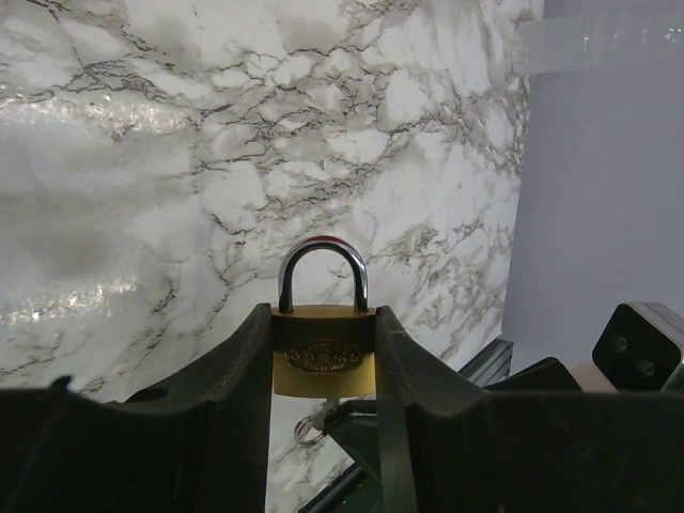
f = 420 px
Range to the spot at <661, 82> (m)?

Estimated at 0.580 m.

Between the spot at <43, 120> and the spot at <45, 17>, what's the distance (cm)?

Just about 3.7 cm.

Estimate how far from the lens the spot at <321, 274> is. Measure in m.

I'd say 0.307 m.

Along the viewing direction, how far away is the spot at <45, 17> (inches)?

Close to 6.0 in.

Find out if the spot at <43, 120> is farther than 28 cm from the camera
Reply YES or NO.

NO.

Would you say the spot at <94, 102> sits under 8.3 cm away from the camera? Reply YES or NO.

NO.

